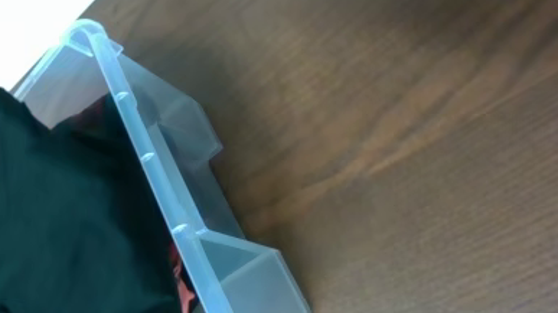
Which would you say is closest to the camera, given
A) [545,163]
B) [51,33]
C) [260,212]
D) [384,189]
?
[545,163]

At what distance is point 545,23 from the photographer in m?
0.31

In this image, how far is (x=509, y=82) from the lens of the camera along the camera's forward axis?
1.040 ft

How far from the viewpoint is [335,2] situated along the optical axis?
38.5cm

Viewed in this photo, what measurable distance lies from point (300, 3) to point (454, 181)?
0.616 ft

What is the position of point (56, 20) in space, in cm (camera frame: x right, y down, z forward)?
(-26.9, -16.6, 54.3)

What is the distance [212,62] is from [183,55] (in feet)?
0.12

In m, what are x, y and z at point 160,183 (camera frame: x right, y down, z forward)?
(-0.068, 0.016, 0.263)

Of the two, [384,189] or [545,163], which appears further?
[384,189]

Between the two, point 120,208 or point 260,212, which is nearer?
point 120,208

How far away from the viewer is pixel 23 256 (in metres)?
0.28

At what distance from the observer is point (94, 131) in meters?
0.29

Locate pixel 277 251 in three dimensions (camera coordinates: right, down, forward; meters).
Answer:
(-0.002, 0.074, 0.364)

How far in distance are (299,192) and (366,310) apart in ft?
0.33

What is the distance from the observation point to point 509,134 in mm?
311

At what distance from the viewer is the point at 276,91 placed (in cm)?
39.6

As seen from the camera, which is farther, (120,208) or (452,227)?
(452,227)

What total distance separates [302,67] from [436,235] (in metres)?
0.16

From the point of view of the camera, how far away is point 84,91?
0.33 metres

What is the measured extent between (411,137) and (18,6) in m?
0.45

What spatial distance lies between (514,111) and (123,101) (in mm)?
242

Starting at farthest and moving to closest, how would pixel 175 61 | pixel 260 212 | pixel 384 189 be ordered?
pixel 175 61
pixel 260 212
pixel 384 189

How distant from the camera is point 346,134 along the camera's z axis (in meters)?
0.36
